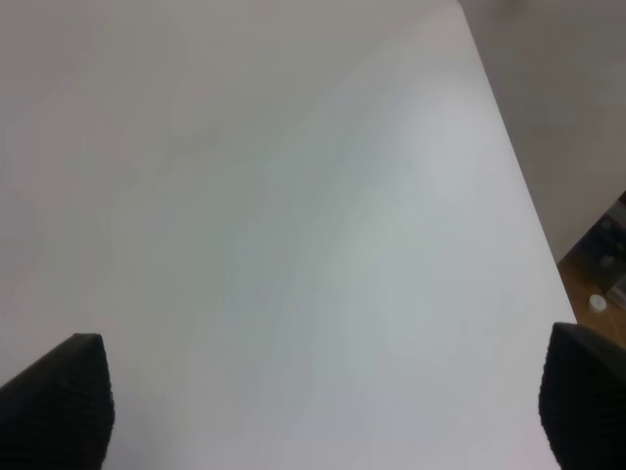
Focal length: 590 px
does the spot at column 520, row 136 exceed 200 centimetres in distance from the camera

No.

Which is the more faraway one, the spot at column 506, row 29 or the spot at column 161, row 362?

The spot at column 506, row 29.

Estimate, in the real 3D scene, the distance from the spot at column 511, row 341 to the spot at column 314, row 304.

About 12.1 centimetres.

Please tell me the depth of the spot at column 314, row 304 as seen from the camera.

About 36.0 centimetres.

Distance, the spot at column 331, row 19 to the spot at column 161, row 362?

About 35.8 centimetres.

